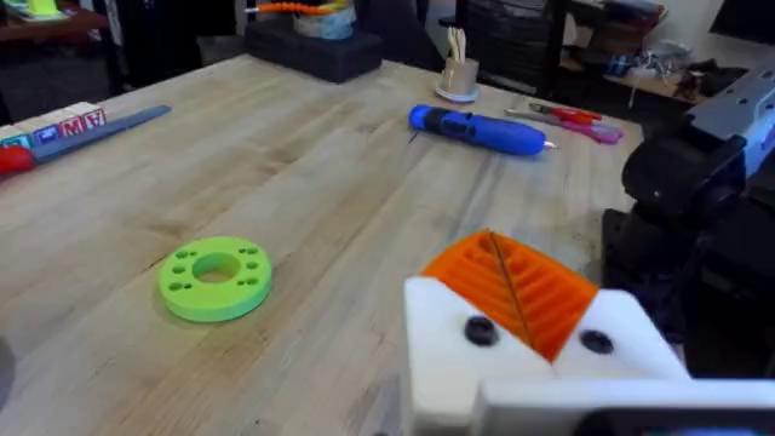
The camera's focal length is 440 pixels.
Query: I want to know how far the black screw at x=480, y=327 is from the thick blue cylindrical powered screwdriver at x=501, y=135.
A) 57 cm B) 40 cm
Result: A
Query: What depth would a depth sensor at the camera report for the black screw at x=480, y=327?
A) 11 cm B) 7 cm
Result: A
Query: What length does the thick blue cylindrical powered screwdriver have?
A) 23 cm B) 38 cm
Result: A
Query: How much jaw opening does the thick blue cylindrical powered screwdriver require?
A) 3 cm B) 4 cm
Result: B
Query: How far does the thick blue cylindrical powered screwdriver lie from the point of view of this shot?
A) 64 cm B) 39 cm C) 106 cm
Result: A
